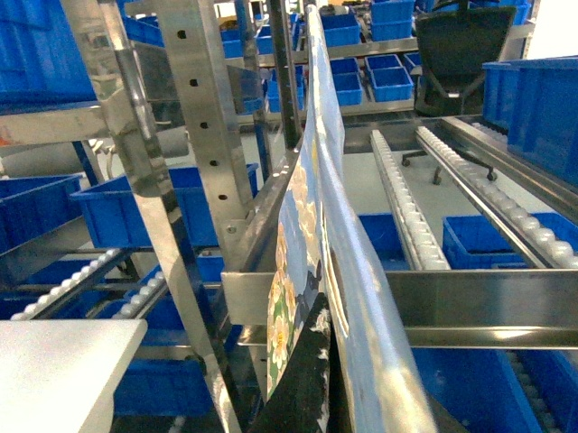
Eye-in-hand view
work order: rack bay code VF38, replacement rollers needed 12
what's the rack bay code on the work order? VF38
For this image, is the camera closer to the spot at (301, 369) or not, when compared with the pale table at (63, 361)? yep
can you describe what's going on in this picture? a thin, patterned item that looks like a bag is held up close to the camera. behind it are metal racks with roller tracks and lots of blue bins, and there's a pale flat surface off to one side.
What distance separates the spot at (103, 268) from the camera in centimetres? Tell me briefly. The camera is 96.1 centimetres from the spot at (103, 268).
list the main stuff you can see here patterned bag-like item, metal racks, roller tracks, blue bins, white surface
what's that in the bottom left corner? a flat white surface, like a tabletop
